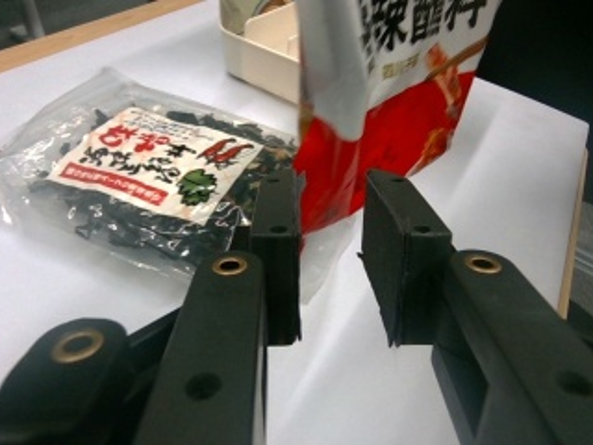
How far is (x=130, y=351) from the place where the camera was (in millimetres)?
65

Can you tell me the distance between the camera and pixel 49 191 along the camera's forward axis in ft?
0.859

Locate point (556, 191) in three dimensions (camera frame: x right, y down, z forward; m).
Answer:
(0.246, -0.029, 0.372)

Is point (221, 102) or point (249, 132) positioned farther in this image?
point (221, 102)

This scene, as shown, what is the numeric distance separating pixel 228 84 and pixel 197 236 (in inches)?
8.89

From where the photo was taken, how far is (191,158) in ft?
0.948

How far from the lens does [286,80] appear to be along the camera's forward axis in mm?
379

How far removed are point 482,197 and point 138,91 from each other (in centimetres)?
32.2

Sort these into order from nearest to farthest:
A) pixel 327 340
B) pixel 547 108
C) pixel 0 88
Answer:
pixel 327 340 < pixel 0 88 < pixel 547 108

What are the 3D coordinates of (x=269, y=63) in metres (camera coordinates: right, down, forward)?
(-0.025, -0.149, 0.376)

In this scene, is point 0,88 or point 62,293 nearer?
point 62,293

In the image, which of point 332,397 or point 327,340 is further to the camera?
point 327,340

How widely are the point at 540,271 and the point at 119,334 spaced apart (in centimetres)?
32.1

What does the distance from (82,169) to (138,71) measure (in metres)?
0.175

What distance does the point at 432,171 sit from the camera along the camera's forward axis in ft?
1.195

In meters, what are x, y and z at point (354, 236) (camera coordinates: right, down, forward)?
(0.043, 0.010, 0.298)

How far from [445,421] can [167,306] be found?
0.169m

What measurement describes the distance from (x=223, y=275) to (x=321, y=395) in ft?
0.541

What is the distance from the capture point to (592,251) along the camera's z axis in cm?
127.1

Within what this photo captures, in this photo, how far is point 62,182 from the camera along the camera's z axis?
0.872 ft

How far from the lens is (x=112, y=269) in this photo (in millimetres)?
251

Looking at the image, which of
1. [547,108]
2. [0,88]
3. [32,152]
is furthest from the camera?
[547,108]

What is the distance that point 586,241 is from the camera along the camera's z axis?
1.296m
